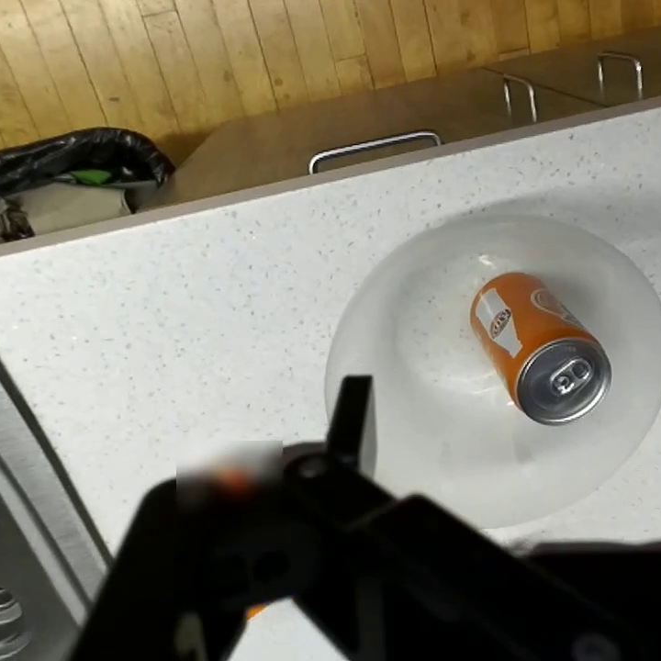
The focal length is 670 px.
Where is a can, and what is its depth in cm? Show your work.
Location: (547, 354)
Endpoints: (496, 370), (579, 323)
Apparent span = √((579 − 496)² + (370 − 323)²) = 95 px
Physical span ≈ 5.2 cm
Depth = focal length × physical span / apparent span = 670 × 5.2 / 95 = 36.7 cm
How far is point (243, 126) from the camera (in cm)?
106.5
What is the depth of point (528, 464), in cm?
45.1
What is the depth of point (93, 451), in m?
0.455
